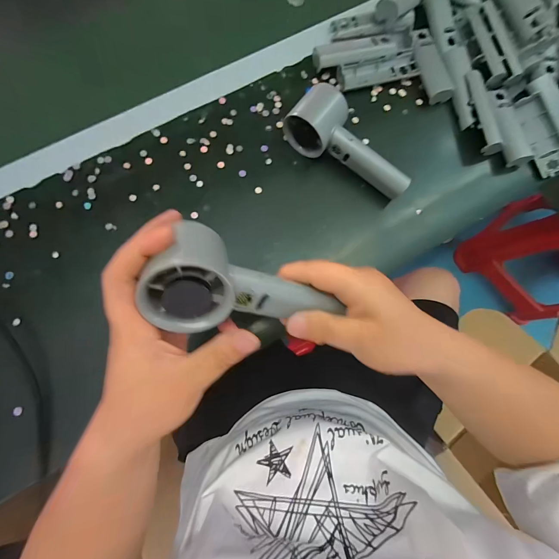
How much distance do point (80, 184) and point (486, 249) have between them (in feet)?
4.205

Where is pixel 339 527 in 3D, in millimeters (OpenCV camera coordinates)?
(55, 225, 251)

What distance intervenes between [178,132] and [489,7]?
0.439 m

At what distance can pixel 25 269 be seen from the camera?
0.317 metres

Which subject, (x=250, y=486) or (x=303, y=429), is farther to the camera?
(x=303, y=429)

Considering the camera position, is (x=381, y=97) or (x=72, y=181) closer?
(x=72, y=181)

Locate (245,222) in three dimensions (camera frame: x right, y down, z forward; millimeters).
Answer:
(-40, -67, 324)

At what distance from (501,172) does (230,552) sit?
1.654ft

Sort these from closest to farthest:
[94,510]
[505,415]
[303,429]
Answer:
[94,510]
[505,415]
[303,429]

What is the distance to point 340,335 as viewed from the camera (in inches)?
7.98

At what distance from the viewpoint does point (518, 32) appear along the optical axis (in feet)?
1.160

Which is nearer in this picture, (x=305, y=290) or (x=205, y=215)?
(x=305, y=290)

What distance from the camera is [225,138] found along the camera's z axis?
0.348m

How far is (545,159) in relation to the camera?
1.188 feet

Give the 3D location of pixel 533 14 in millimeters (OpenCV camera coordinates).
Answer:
(315, -329, 342)

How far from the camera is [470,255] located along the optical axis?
44.49 inches

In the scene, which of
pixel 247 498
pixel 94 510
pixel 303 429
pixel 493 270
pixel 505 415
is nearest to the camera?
pixel 94 510

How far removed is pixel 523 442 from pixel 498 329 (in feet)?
1.821

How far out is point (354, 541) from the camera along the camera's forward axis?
23.8 cm

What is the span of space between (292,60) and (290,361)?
435 millimetres

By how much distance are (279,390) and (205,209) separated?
0.984 ft

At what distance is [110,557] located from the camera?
0.223 m

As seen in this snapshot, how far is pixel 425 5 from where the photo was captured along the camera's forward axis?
37.1 centimetres
